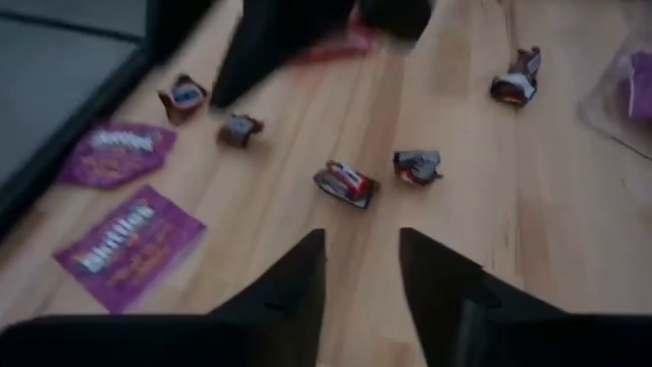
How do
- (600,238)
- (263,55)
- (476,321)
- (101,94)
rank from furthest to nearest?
(101,94), (600,238), (263,55), (476,321)

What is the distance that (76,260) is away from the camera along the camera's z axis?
0.240m

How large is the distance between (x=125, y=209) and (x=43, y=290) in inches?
2.96

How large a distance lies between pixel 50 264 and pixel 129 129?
129 millimetres

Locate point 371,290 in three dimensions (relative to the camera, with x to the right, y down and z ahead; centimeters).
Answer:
(3.0, 7.3, 23.2)

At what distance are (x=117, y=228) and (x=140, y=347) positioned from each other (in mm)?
259

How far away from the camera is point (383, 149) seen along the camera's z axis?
302 mm

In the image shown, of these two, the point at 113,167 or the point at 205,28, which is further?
the point at 205,28

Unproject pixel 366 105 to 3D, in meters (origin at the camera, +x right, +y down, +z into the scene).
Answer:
(0.038, -0.082, 0.333)

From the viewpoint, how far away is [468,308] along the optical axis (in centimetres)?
6.1

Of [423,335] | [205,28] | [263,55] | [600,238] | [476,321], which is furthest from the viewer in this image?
[205,28]

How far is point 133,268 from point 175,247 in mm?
32

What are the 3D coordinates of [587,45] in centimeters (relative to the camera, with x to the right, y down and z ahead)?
(30.6, -16.6, 38.5)

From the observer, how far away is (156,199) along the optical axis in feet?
0.894

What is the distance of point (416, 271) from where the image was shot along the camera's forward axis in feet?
0.289

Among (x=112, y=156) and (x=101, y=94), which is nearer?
(x=112, y=156)

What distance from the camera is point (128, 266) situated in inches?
9.45

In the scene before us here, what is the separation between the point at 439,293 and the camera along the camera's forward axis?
7.4cm

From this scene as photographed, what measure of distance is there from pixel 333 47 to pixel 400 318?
29.0 centimetres

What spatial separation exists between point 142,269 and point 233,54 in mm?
175

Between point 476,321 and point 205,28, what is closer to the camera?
point 476,321

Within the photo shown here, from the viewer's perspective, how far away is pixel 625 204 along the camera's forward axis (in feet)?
0.881

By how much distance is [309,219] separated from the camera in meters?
0.263
